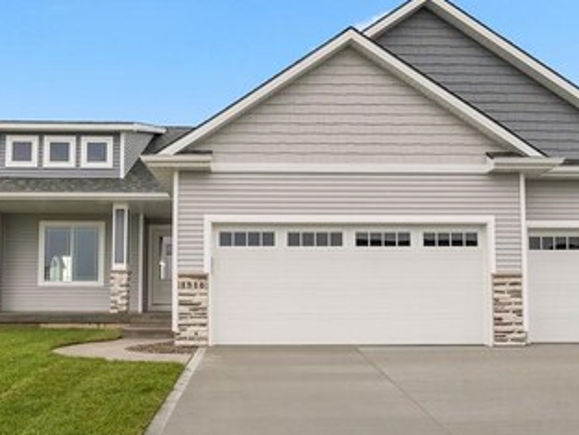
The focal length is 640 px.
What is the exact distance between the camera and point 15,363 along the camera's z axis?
30.7 feet

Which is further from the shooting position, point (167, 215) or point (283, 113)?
point (167, 215)

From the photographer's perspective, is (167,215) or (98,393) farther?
(167,215)

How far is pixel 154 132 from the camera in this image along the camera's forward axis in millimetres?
18962

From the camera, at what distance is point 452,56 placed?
15.5 m

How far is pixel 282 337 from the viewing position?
1227cm

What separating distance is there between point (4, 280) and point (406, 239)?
1112 centimetres

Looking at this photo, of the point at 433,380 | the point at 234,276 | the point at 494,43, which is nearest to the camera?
the point at 433,380

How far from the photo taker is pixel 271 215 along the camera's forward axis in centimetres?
1244

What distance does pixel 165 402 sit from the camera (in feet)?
23.7

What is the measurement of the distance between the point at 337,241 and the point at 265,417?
632cm

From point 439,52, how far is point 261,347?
8.33 metres

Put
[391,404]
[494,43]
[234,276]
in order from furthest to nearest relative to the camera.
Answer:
[494,43] → [234,276] → [391,404]

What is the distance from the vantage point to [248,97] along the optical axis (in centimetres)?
1251

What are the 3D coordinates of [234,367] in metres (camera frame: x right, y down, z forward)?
(-0.86, 2.33, 9.71)

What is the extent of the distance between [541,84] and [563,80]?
517 mm

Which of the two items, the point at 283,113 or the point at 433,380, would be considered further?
the point at 283,113

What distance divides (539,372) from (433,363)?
1.58 metres

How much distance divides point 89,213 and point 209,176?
6.34m

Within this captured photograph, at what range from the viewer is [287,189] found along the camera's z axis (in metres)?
12.6

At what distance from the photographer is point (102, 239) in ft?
57.4

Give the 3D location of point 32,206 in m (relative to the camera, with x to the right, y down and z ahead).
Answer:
(-6.79, -0.27, 16.66)

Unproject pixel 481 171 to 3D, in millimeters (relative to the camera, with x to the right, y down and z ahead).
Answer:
(3793, -890, 12802)
